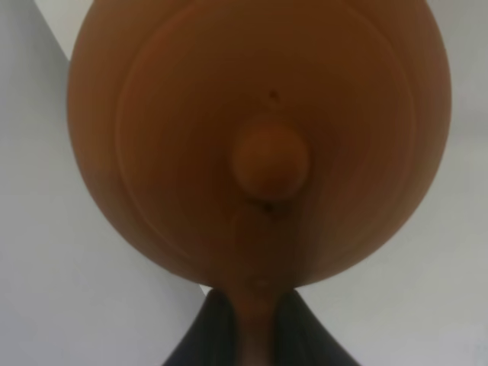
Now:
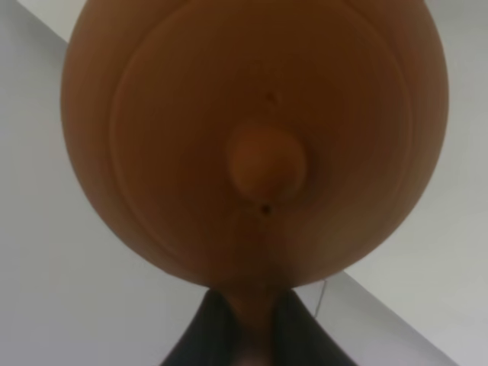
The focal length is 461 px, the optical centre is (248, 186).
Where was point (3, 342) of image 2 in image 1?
out of view
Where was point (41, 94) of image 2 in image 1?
out of view
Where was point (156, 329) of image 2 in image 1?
out of view
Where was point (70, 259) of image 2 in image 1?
out of view
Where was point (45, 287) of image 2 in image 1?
out of view
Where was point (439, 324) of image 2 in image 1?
out of view
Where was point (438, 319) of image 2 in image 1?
out of view
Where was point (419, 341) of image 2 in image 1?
out of view
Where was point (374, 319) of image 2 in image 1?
out of view
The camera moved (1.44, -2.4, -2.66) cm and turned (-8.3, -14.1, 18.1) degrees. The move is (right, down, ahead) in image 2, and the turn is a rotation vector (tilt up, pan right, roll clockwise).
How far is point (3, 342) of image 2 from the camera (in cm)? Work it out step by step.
In image 1: out of view, so can't triangulate
Depth by eye ≈ 30.0 cm
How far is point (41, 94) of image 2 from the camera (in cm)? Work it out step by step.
In image 1: out of view, so can't triangulate
Depth by eye ≈ 28.2 cm
